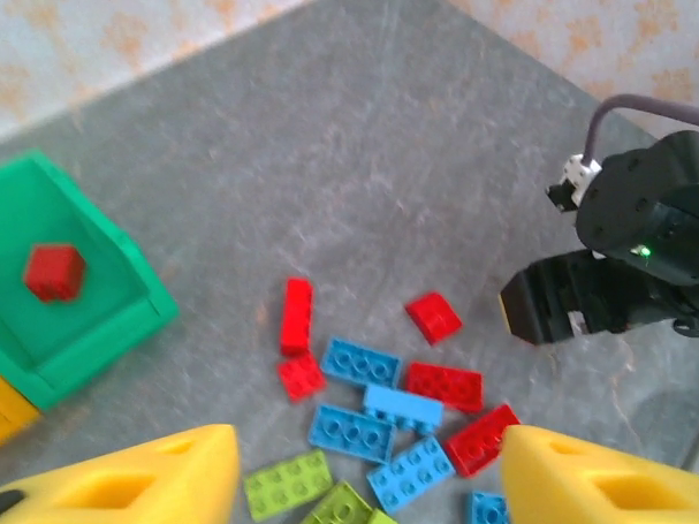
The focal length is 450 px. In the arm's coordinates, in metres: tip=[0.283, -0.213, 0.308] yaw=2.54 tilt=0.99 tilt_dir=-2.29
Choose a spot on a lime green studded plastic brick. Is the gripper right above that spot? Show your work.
Lime green studded plastic brick: at (288, 484)
Where the gripper would land: (311, 513)
Gap right in the image ≈ -0.018 m
Gap up in the image ≈ 0.021 m
Image right, in the arm's axes = (cos(yaw), sin(yaw)) = (cos(2.54), sin(2.54)) = (-0.824, 0.566)
Image up, in the arm's axes = (-sin(yaw), cos(yaw)) = (-0.566, -0.824)
Move = gap right × image right + gap up × image up = -0.018 × (-0.824, 0.566) + 0.021 × (-0.566, -0.824) = (0.003, -0.027) m
Goal = tip + move = (0.283, -0.213) + (0.003, -0.027) = (0.286, -0.240) m
Length of the move = √(0.003² + (-0.027)²) = 0.027 m
Lined up (within 0.02 m)? 0.027 ≥ 0.02, so no
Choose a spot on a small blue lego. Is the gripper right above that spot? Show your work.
Small blue lego: at (420, 466)
Where the gripper would land: (311, 513)
Gap right in the image ≈ 0.084 m
Gap up in the image ≈ 0.033 m
Image right, in the arm's axes = (cos(yaw), sin(yaw)) = (cos(2.54), sin(2.54)) = (-0.824, 0.566)
Image up, in the arm's axes = (-sin(yaw), cos(yaw)) = (-0.566, -0.824)
Move = gap right × image right + gap up × image up = 0.084 × (-0.824, 0.566) + 0.033 × (-0.566, -0.824) = (-0.088, 0.020) m
Goal = tip + move = (0.283, -0.213) + (-0.088, 0.020) = (0.195, -0.193) m
Length of the move = √((-0.088)² + 0.020²) = 0.090 m
Lined up (within 0.02 m)? 0.090 ≥ 0.02, so no
